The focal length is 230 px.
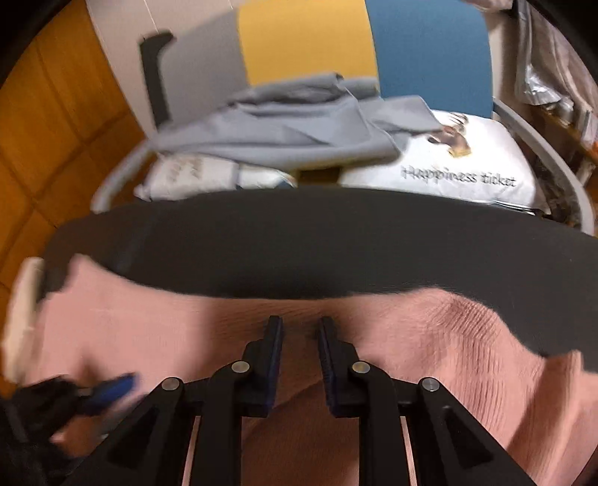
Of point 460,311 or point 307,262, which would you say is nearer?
point 460,311

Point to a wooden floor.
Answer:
(56, 131)

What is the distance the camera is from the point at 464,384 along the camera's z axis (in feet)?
0.27

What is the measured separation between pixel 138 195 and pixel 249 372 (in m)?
0.73

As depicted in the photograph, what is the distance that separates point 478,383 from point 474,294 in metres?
0.08

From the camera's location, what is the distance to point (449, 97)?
1.366 feet

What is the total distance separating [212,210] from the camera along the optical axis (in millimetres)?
258

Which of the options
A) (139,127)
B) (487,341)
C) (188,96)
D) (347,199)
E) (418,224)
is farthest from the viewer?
(139,127)

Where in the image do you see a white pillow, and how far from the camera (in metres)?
(467, 165), 0.344 metres

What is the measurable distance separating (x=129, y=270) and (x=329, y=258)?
0.25 meters

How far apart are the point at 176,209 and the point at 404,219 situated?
0.28m

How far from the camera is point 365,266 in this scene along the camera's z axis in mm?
170

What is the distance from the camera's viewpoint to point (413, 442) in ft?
0.17

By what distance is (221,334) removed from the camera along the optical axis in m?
0.13

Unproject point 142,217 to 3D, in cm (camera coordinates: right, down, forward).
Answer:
(-25.1, -7.0, 30.6)

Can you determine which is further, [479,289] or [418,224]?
[418,224]

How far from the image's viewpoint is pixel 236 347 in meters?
0.12

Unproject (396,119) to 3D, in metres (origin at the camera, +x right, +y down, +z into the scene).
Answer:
(0.205, -0.294, 0.384)

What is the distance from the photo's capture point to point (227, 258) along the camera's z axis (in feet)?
0.68
